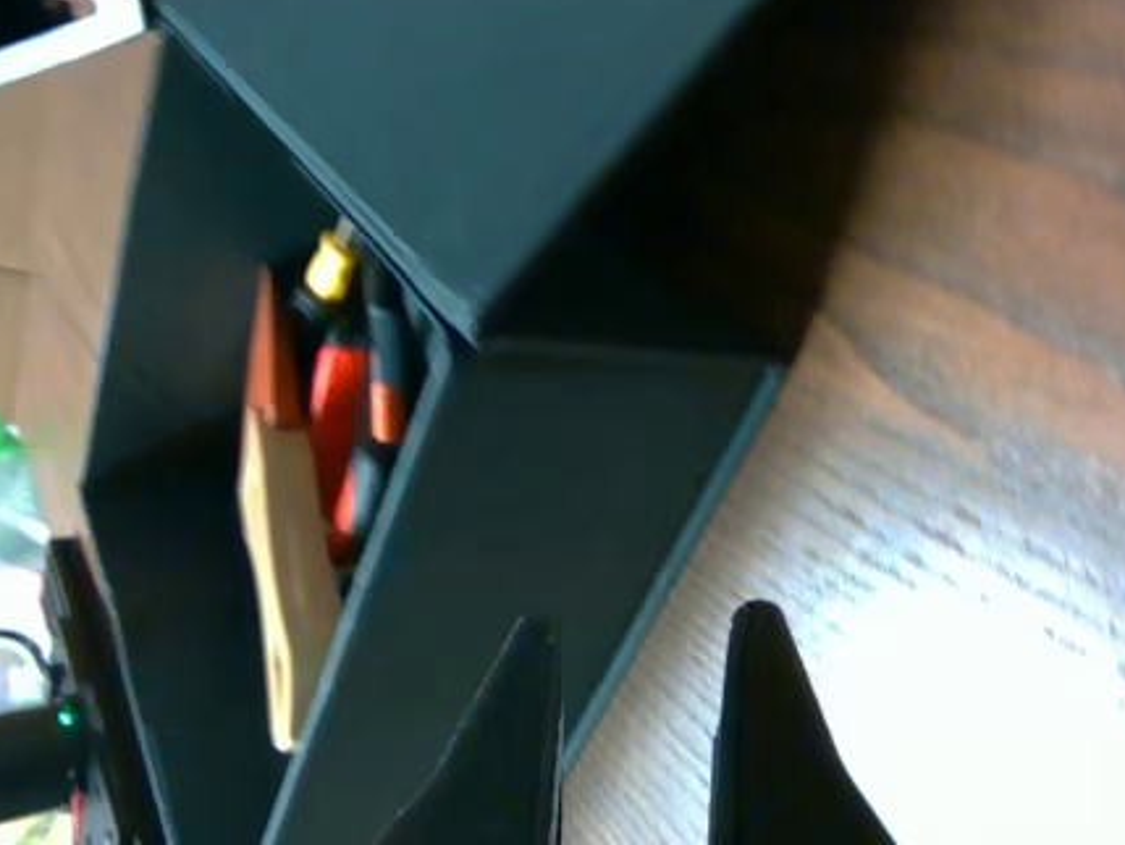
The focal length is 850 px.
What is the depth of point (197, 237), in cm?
28.6
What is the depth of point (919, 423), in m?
0.155
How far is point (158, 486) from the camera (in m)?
0.323
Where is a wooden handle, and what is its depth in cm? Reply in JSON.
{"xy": [284, 526], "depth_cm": 23.8}
